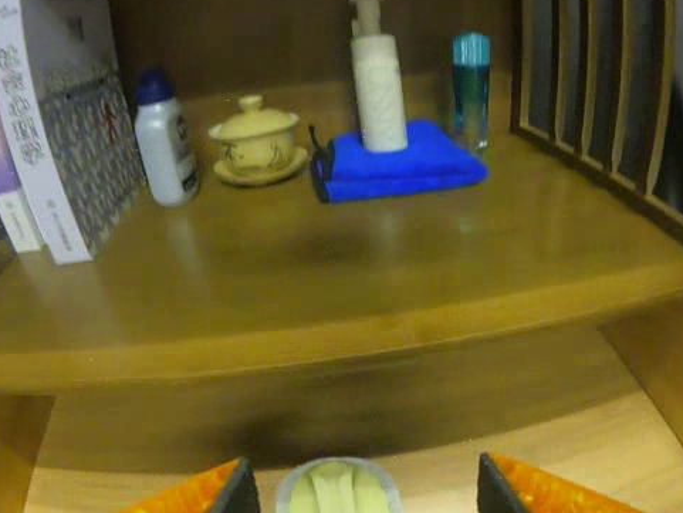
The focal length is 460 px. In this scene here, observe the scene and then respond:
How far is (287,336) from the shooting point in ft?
0.773

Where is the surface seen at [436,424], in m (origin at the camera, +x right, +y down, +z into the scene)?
(0.066, 0.134, 0.301)

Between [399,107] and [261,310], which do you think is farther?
[399,107]

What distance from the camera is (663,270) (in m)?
0.248

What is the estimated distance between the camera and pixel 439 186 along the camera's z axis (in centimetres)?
37.1

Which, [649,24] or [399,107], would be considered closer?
[649,24]

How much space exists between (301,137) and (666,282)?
37.6 cm

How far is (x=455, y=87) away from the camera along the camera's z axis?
0.406 meters

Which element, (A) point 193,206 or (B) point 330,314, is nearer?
(B) point 330,314

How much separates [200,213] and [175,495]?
0.296 metres

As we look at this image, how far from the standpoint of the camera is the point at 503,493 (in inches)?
4.24

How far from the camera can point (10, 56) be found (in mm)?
220

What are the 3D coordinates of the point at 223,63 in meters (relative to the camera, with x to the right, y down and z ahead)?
(-0.123, -0.230, 0.435)

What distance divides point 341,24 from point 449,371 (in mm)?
398

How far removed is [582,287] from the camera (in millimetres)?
244

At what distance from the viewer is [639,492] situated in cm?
22.2

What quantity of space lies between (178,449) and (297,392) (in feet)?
0.337

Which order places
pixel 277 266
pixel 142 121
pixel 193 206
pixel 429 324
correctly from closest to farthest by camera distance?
pixel 429 324, pixel 277 266, pixel 142 121, pixel 193 206

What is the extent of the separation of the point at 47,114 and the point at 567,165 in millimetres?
451

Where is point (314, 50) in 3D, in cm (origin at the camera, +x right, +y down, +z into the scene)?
(-3.0, -24.7, 44.2)

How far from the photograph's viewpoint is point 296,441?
29.5cm

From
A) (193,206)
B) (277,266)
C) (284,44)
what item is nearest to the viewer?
(277,266)

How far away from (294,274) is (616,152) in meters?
0.292
